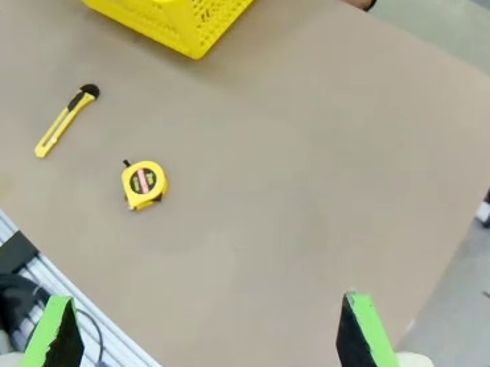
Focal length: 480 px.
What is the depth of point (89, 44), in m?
0.810
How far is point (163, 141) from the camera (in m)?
0.691
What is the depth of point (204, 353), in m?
0.554
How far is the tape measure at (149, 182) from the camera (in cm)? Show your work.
Actual size ≈ 6.1 cm
Opposite edges: (123, 187), (166, 179)
Apparent size = sqrt((166 - 123)^2 + (187 - 179)^2) = 44 px
Depth = focal length * actual size / apparent size = 480 * 6.1 / 44 = 66.5 cm
